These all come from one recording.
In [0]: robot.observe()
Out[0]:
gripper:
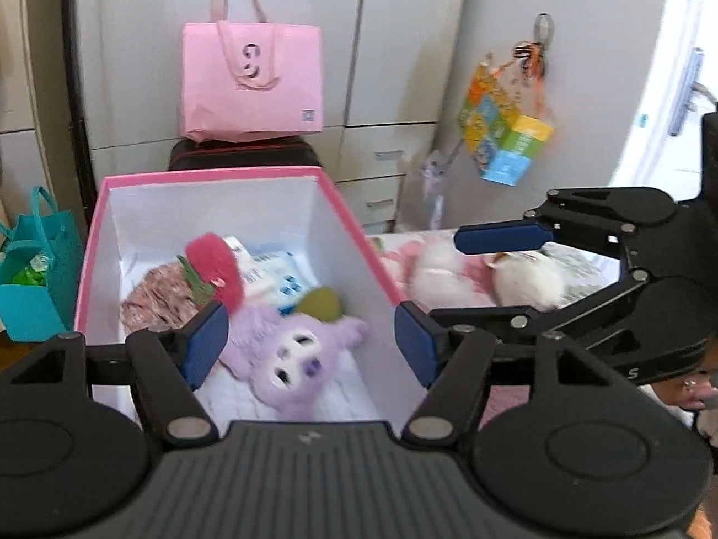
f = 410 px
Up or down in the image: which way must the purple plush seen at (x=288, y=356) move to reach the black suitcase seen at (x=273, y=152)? up
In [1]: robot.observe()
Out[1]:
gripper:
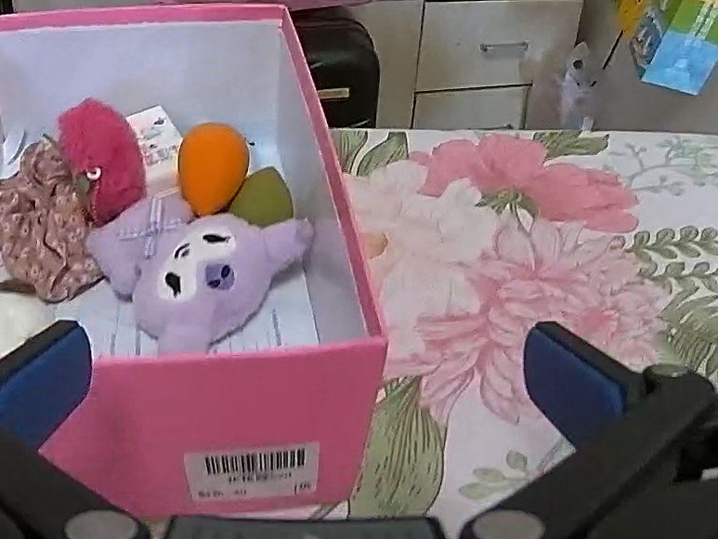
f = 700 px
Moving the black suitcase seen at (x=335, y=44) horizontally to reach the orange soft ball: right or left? left
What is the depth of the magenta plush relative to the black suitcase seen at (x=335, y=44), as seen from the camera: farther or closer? closer
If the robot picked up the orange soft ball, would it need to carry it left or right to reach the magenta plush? left
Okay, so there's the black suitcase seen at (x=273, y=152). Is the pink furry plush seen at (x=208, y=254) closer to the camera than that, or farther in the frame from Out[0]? closer
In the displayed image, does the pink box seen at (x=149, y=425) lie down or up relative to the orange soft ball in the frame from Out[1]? down
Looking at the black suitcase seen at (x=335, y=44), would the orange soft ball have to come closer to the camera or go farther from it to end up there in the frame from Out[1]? farther
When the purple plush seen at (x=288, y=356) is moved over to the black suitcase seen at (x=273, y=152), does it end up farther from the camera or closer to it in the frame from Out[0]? farther
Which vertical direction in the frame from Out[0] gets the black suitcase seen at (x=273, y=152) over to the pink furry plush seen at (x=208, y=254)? down
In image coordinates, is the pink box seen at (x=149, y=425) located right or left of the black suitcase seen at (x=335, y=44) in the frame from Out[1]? left
